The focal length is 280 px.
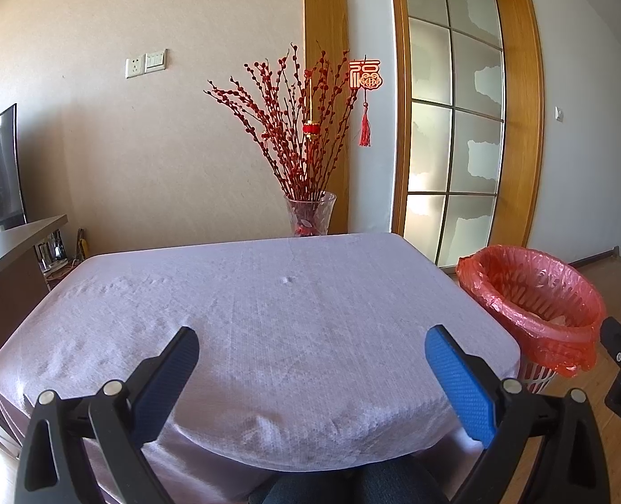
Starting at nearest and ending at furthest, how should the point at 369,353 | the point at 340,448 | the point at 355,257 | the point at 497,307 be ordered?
the point at 340,448
the point at 369,353
the point at 497,307
the point at 355,257

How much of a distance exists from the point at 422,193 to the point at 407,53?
79.0 centimetres

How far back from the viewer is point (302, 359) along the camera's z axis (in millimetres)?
252

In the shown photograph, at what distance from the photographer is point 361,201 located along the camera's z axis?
3.525 ft

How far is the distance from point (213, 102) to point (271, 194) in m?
0.412

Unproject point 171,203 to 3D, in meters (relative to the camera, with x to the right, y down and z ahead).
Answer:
(-0.531, -0.184, 0.952)

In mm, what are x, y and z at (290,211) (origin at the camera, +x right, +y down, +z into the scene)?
(-51, -105, 701)

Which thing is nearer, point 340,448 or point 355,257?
point 340,448

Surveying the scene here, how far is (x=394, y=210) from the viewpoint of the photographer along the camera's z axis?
1.104 meters

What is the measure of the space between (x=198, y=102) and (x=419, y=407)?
103.7 centimetres

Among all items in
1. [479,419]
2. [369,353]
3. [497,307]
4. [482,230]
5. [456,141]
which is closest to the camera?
[479,419]

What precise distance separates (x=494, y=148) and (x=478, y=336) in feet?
5.438

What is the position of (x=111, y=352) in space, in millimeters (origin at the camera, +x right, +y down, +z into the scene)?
(-222, 111, 233)

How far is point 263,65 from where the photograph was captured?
1.433 ft

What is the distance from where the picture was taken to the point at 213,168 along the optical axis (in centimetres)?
93.2

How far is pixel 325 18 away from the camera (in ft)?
2.400

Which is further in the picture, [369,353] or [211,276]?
[211,276]

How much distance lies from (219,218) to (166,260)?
0.581 metres

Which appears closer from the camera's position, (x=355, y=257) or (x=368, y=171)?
(x=355, y=257)

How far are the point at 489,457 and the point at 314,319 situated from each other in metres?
0.275

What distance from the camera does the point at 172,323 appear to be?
295mm

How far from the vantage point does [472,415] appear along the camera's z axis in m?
0.065

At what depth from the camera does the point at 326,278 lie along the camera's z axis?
0.395 metres
